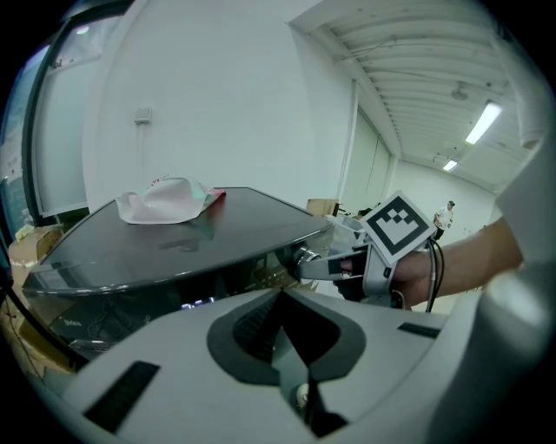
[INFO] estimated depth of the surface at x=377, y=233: 12 cm
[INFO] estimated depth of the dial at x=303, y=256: 22 cm
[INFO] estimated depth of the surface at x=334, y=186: 156 cm
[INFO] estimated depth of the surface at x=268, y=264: 17 cm
